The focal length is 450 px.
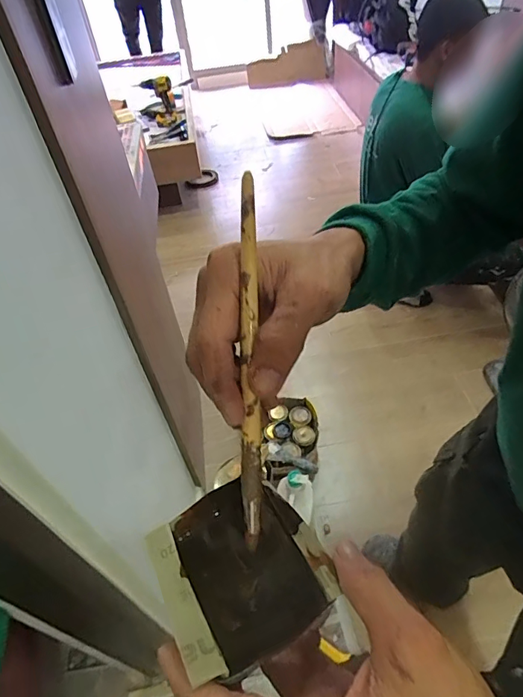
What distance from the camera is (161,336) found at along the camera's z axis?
1644 mm

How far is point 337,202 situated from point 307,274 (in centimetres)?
256.8

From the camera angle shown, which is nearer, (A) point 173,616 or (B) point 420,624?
(B) point 420,624

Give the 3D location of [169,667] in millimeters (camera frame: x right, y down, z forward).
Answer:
(-43, 148, 208)

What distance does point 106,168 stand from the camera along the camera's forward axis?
5.572ft

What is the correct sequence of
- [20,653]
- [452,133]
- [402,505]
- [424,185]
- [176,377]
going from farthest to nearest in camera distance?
[452,133] → [176,377] → [402,505] → [20,653] → [424,185]

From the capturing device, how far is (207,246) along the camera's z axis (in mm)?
2363

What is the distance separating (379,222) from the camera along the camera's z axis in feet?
1.016

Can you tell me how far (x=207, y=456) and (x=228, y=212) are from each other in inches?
62.62

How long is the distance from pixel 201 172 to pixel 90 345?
2178 mm

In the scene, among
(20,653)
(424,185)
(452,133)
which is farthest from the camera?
(452,133)

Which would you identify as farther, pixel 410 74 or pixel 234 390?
pixel 410 74

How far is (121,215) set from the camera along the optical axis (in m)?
1.770

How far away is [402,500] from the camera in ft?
4.646

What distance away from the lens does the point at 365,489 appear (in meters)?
1.457

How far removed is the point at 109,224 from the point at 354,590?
1.713 meters

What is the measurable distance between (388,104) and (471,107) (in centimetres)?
44.7

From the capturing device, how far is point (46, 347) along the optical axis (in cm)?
79.5

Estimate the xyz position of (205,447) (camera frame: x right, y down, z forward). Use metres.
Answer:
(-0.192, 0.338, 1.524)

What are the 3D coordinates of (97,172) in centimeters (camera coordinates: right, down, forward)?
(-60.8, -65.5, 166.2)

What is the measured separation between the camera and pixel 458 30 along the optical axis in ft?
4.517

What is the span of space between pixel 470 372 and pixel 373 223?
1.554 meters

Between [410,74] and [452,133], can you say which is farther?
[452,133]
